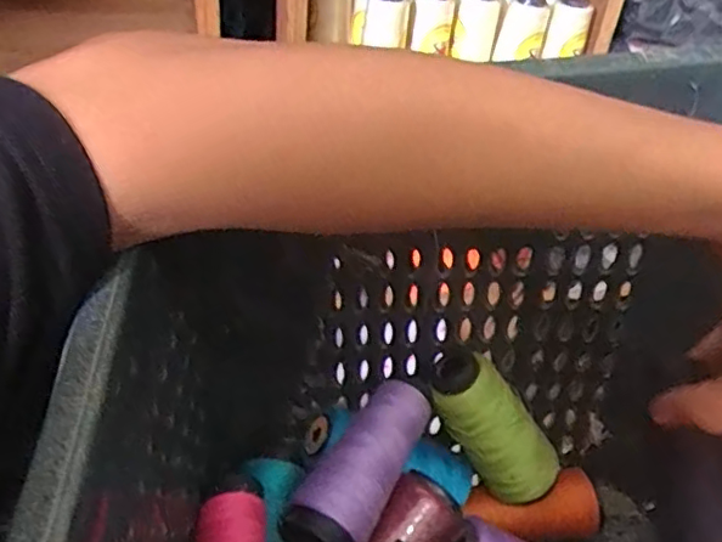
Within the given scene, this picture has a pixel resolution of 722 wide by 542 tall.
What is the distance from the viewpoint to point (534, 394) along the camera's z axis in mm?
473

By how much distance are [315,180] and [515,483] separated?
30.5 centimetres

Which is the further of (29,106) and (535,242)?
(535,242)

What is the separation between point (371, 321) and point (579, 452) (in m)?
0.197

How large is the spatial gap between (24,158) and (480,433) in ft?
1.032

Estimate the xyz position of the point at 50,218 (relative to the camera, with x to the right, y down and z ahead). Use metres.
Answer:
(-0.093, -0.016, 0.202)

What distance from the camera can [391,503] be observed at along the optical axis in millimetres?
383

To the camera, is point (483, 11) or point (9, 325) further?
point (483, 11)

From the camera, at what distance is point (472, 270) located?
408 millimetres

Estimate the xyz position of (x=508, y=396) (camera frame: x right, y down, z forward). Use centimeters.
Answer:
(9.3, 7.9, 42.8)

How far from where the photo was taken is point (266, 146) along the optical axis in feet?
0.681

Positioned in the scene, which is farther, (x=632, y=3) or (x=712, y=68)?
(x=632, y=3)

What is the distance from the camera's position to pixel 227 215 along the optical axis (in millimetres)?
224

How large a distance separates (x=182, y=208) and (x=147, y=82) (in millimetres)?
40

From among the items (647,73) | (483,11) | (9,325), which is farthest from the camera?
(483,11)

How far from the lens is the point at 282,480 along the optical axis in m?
0.399

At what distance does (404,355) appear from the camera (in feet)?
1.448

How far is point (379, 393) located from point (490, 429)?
0.240 ft

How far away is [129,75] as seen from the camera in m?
0.210

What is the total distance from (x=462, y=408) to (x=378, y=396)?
0.172 feet

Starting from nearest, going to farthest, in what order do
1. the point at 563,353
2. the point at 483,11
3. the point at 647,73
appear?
the point at 647,73, the point at 563,353, the point at 483,11

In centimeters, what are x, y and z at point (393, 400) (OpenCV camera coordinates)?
(1.9, 7.8, 40.7)

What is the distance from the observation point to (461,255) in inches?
15.79
